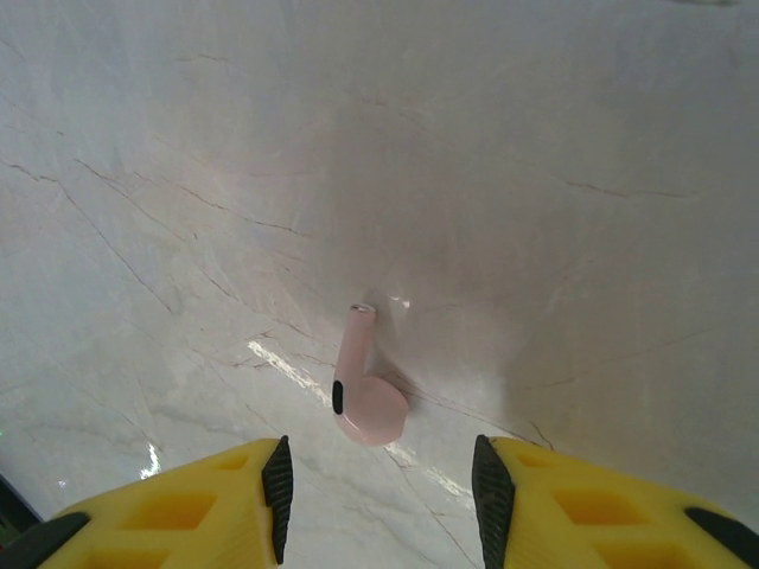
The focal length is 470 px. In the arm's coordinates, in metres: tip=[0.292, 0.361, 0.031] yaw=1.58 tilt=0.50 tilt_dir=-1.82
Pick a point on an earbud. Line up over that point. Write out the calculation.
Earbud: pixel (370, 408)
Spot straight below the gripper: (424, 404)
Error right in the picture ~ -0.011 m
Error up in the picture ~ -0.001 m
Picture right, in the arm's axes = (cos(yaw), sin(yaw)) = (cos(1.58), sin(1.58)) = (-0.009, 1.000)
Picture up, in the arm's axes = (-sin(yaw), cos(yaw)) = (-1.000, -0.009)
Move = error right * picture right + error up * picture up = -0.011 * (-0.009, 1.000) + (-0.001) * (-1.000, -0.009) = (0.001, -0.011) m
New position = tip + move = (0.292, 0.361) + (0.001, -0.011) = (0.293, 0.350) m
Length of the move = sqrt(0.001**2 + (-0.011)**2) = 0.011 m
Already lined up (within 0.02 m)? 0.011 < 0.02, so yes
